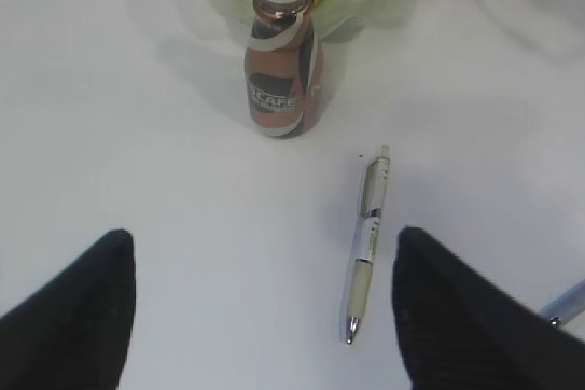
<question>How far off are the gripper fingertips from the pen near [374, 187]? (in cm) Just the number.</question>
<answer>28.7</answer>
<question>Does the direction the gripper faces take it within 1 centimeter of the bottle near [282, 66]?</question>
<answer>nope</answer>
<question>Let me know the depth of the bottle near [282, 66]. (in cm) Just the number.</question>
<answer>34.6</answer>
